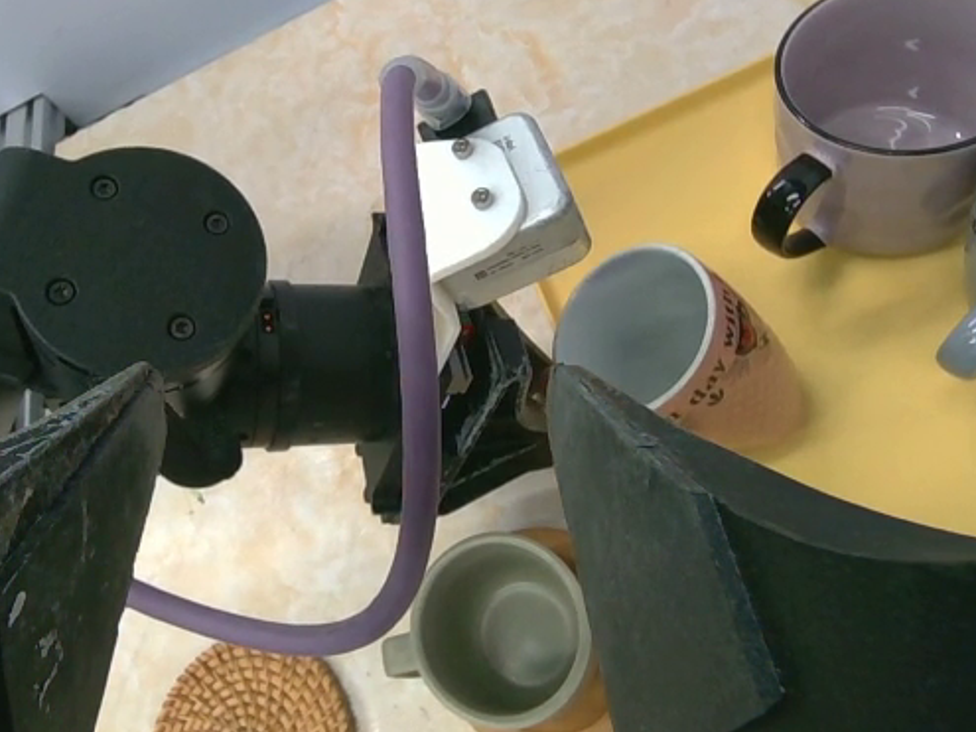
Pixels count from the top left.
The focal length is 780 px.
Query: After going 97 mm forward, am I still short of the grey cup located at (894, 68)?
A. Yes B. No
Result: A
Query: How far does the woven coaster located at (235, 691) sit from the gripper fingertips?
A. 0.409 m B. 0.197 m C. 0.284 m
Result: C
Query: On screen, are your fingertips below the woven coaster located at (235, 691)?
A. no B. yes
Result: A
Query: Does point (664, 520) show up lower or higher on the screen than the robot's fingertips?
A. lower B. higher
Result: A
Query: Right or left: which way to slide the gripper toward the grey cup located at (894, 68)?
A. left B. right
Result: B
